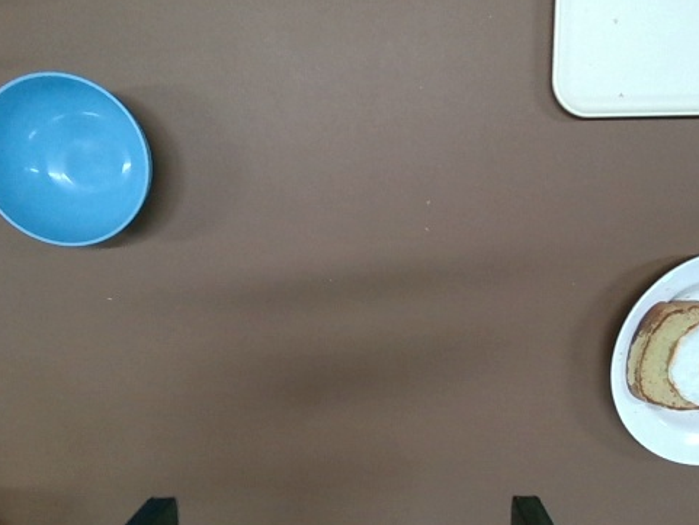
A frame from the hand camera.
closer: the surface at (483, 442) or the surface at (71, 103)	the surface at (71, 103)
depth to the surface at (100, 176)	0.508m
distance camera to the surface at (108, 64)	0.502m
